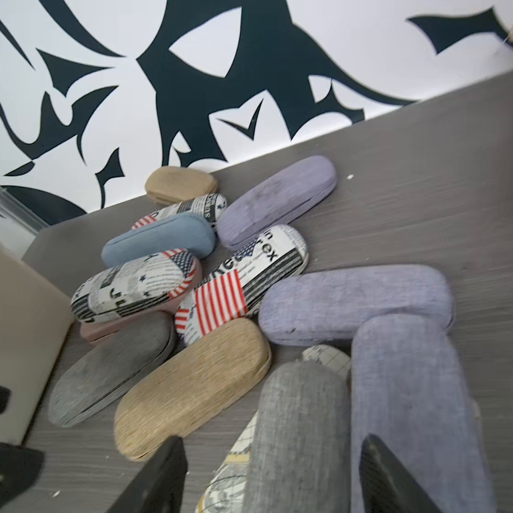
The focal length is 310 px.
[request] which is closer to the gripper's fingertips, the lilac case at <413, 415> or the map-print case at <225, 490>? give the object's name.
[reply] lilac case
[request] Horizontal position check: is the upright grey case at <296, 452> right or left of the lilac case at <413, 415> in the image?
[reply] left
